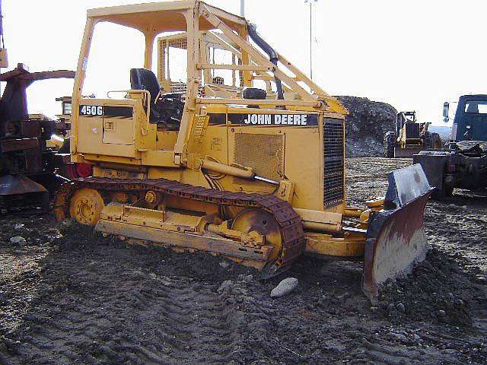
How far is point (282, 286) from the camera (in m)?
5.242
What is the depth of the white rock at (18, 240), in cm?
702.3
